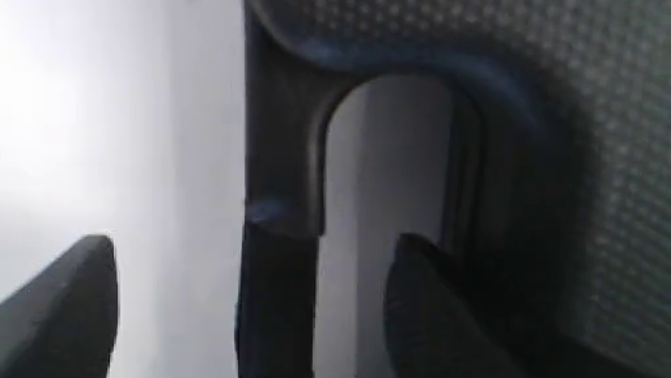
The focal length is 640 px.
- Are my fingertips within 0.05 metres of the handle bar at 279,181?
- Yes
